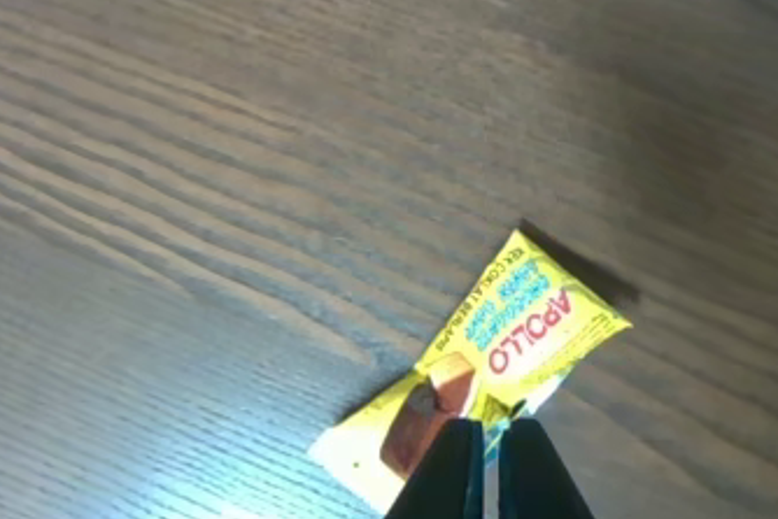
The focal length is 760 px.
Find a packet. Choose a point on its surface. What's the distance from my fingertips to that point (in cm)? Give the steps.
Where the fingertips would meet: pixel (480, 457), depth ≈ 9.5 cm
Packet: pixel (532, 317), depth ≈ 28.8 cm
Ahead = object depth − fingertip depth = 28.8 − 9.5 = 19.3 cm
Right of the fingertips ≈ 1.8 cm
Down from the fingertips ≈ 1.5 cm
Straight-line distance = √(ahead² + right² + down²) = √(19.3² + 1.8² + 1.5²) = 19.4 cm
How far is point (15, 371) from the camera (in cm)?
28.6
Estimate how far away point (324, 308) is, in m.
0.293
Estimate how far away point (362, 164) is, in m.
0.302
